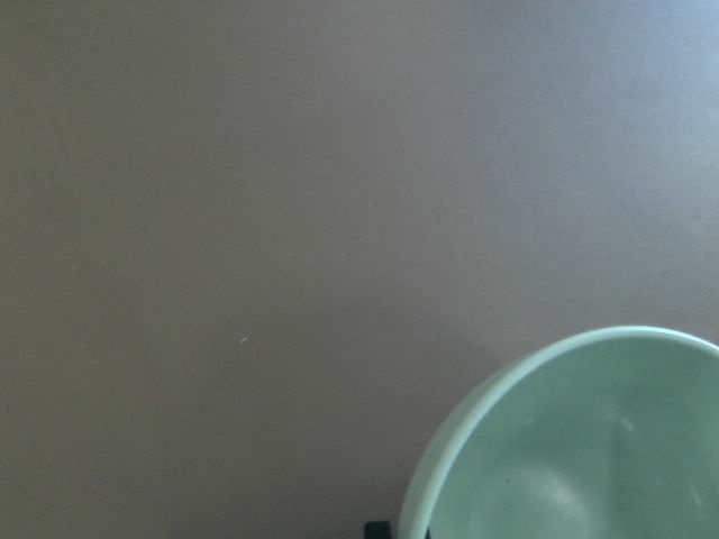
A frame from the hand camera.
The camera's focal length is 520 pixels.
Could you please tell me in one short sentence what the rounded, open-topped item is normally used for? It is normally used for holding food or drink.
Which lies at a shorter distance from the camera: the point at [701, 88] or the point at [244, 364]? the point at [244, 364]
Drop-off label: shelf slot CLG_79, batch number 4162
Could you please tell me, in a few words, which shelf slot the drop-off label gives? Shelf slot CLG_79
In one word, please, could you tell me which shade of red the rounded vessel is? Green
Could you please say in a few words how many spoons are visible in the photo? No spoons are visible.
